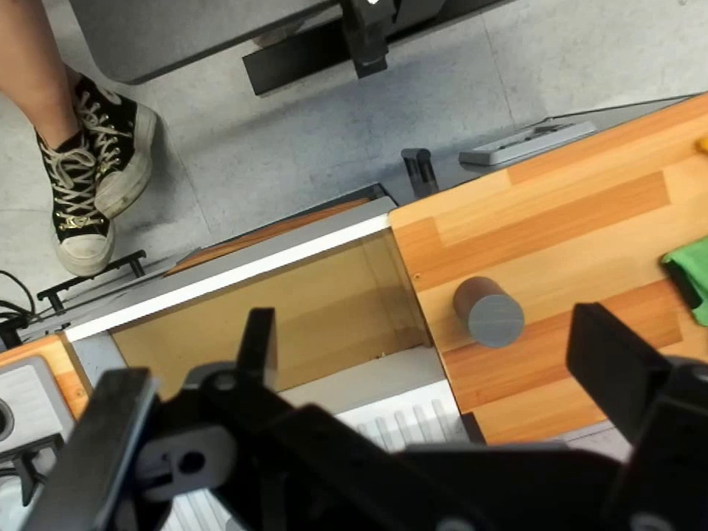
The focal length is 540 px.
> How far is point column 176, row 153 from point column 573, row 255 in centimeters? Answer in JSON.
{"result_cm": 78.2}
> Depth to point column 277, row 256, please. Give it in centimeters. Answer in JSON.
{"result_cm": 49.2}
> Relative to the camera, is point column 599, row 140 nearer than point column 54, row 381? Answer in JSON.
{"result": true}
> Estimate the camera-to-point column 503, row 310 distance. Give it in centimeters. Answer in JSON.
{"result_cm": 41.5}
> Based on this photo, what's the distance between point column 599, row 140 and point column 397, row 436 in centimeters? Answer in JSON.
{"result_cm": 31.2}
